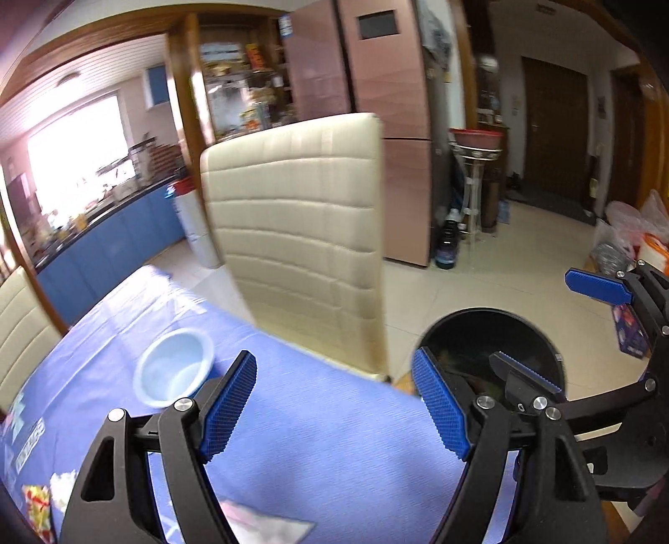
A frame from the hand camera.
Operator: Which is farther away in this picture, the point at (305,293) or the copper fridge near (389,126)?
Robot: the copper fridge near (389,126)
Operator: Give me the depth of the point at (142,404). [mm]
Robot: around 202 mm
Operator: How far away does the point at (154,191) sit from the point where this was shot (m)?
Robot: around 2.239 m
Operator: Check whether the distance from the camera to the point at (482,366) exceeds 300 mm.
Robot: yes
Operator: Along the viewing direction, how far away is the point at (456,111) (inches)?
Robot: around 52.3 in
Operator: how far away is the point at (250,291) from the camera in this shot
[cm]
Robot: around 60.1 cm
